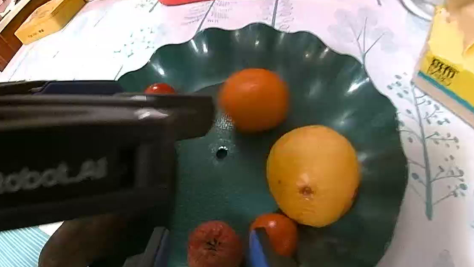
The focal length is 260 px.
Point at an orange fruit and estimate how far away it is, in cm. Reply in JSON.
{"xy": [254, 95], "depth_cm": 15.2}
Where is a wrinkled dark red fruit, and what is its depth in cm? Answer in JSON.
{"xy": [213, 245], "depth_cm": 13.3}
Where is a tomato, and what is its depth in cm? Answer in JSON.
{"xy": [282, 230], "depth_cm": 13.0}
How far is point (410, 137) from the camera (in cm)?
15.1
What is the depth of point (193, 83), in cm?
21.9
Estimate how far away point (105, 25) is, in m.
0.350
